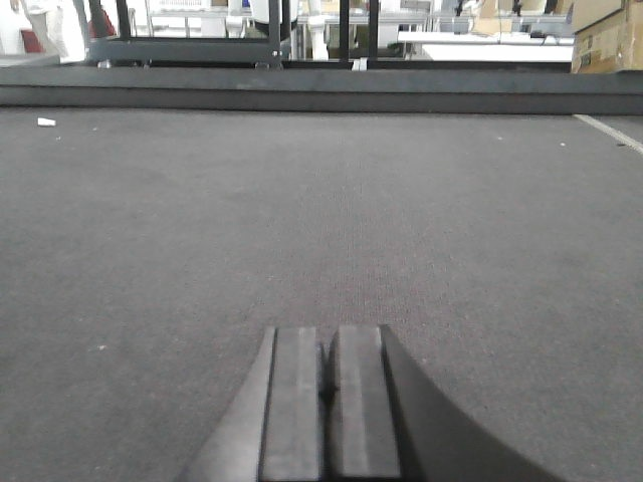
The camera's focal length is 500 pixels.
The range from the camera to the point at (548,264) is 44.9 cm.
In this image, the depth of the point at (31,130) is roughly 85.7 cm.
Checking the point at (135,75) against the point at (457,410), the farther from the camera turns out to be the point at (135,75).
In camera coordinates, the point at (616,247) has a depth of 47.6 cm.
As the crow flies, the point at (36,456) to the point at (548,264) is 41.0 cm.
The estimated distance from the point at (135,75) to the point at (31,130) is 21.9 cm.
